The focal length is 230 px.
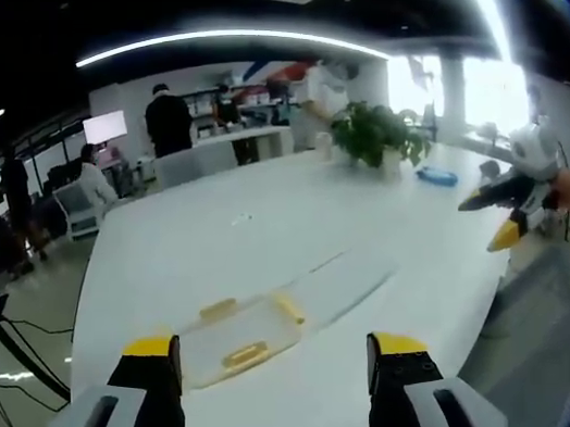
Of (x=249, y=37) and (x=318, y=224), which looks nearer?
(x=318, y=224)

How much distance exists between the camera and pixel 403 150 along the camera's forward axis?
2.567ft

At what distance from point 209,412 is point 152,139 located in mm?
2417

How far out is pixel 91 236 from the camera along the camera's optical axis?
155.6cm

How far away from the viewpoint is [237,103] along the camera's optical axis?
453.5 cm

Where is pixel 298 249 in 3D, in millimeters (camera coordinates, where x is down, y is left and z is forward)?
(74, -28, 474)

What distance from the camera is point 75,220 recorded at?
4.604 feet

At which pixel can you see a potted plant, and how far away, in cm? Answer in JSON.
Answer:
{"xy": [382, 130], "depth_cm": 74.8}

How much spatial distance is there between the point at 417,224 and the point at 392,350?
51.2 centimetres

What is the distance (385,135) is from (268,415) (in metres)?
0.85

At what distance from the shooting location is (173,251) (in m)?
0.51

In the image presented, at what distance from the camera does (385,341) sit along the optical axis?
9.6 centimetres

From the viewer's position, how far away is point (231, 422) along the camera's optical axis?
0.563 feet

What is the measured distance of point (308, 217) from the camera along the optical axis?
1.956 feet

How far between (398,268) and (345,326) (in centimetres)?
16.6

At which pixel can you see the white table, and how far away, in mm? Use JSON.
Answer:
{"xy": [277, 222], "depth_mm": 593}

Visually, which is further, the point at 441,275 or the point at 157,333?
the point at 441,275

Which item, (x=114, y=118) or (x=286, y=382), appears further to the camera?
(x=114, y=118)

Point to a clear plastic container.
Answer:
(236, 340)

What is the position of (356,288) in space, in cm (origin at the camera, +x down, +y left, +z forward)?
(12.2, -11.9, 35.5)
